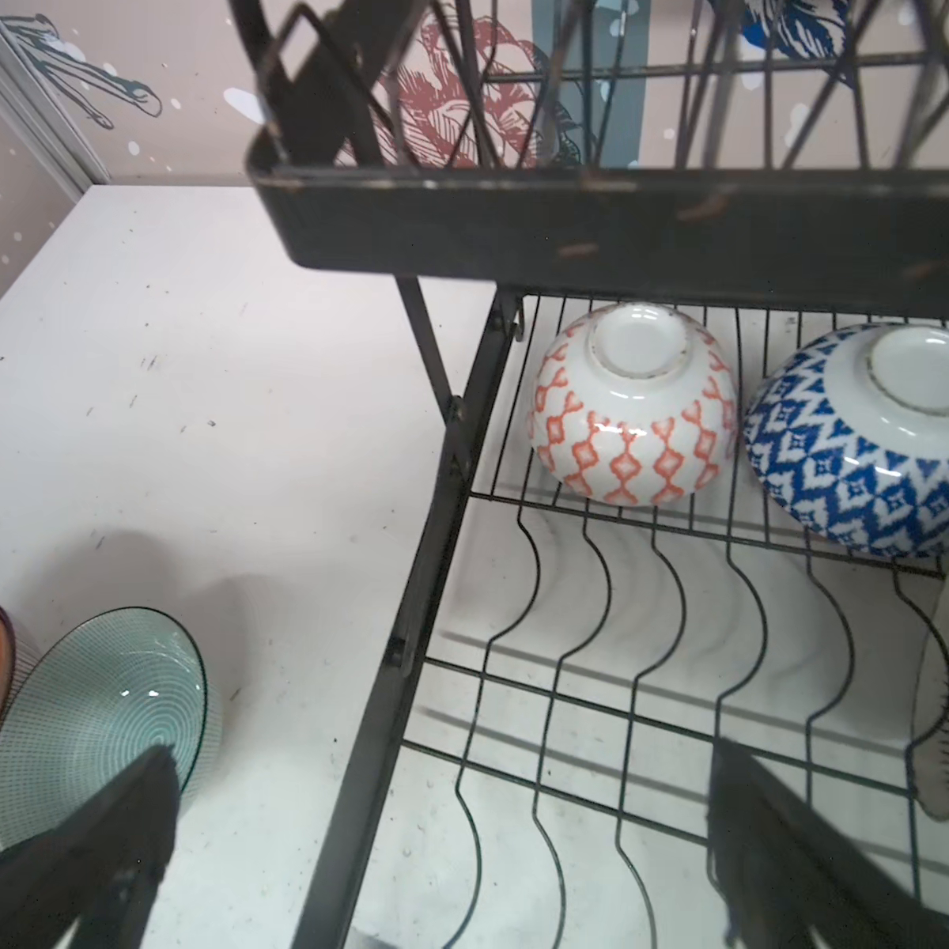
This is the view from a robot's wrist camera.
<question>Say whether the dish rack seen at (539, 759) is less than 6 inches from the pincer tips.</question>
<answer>no</answer>
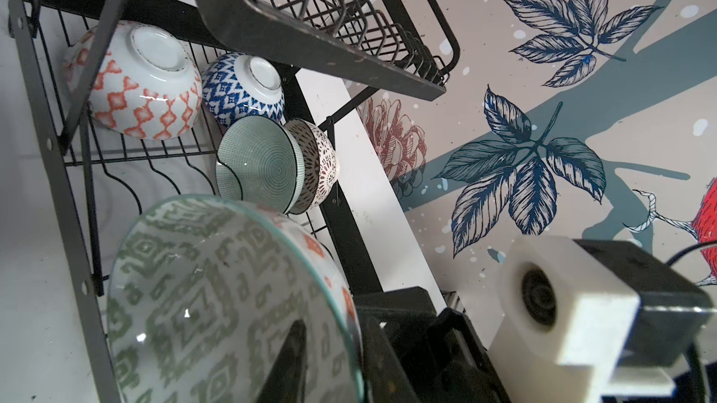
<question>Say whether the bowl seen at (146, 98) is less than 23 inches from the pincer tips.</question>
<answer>yes</answer>
